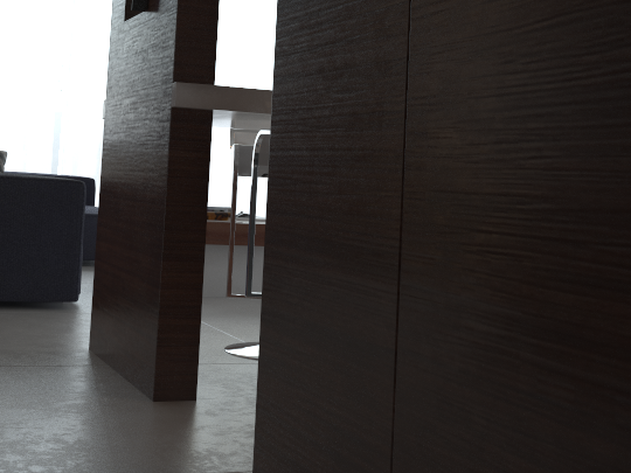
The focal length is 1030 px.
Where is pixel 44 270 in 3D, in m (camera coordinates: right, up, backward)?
(-1.03, -0.13, -3.95)

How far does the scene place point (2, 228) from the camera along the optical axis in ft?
12.7

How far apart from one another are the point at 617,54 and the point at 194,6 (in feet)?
5.26

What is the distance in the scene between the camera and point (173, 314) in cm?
251

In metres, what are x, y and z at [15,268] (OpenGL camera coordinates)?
(-1.13, -0.12, -3.90)

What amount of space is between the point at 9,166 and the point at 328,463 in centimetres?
593

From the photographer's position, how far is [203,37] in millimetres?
2491

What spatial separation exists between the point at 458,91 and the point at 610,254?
34cm

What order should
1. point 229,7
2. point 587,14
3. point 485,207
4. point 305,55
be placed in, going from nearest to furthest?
point 587,14
point 485,207
point 305,55
point 229,7

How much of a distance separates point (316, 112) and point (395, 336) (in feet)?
1.42

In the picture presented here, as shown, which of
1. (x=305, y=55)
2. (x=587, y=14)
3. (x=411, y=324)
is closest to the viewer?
(x=587, y=14)

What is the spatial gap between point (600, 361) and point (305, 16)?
89 cm

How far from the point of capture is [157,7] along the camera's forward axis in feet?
8.62

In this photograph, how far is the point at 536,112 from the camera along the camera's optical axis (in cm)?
116

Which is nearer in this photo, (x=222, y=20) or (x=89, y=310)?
(x=89, y=310)

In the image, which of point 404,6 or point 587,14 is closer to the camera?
point 587,14

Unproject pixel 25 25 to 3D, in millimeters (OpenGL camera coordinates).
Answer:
(-2053, 1481, -7072)

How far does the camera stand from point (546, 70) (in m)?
1.14

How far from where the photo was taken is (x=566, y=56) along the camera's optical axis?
1.11 metres

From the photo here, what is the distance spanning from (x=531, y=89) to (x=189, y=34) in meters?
1.46

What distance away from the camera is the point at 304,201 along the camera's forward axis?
1730mm

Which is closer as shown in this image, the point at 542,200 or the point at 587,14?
the point at 587,14

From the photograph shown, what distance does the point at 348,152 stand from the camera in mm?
1583
